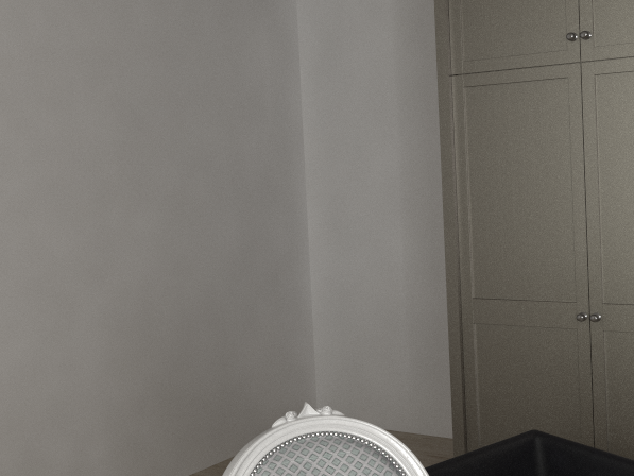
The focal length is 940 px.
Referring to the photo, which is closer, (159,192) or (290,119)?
(159,192)

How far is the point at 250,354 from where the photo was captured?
13.3 feet

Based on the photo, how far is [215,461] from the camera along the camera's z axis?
3891 mm

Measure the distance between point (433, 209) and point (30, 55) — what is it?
172cm

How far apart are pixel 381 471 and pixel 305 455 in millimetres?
117

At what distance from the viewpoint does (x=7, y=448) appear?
3.12m

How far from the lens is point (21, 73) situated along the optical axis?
314 centimetres

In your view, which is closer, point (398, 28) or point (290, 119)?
point (398, 28)

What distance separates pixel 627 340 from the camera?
3015 millimetres

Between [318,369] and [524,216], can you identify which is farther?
[318,369]

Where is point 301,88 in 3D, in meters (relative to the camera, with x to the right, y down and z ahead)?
(-0.07, -0.69, 4.34)

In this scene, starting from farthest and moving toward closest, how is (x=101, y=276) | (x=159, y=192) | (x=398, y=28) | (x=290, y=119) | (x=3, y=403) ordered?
(x=290, y=119), (x=398, y=28), (x=159, y=192), (x=101, y=276), (x=3, y=403)

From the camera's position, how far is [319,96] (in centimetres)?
428

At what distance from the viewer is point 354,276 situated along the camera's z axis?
426cm

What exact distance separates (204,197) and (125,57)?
65cm

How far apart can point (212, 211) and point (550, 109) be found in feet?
4.81

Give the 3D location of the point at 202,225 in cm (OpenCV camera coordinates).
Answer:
(-46, -5, 382)

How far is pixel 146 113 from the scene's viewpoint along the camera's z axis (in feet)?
11.7

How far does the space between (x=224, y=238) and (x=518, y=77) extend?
1429 mm

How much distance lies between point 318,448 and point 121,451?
7.47ft

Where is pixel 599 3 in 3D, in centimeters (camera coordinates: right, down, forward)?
(91, -76, 297)

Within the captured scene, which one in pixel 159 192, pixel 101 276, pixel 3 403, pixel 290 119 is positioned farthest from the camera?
pixel 290 119

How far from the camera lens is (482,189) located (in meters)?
3.28
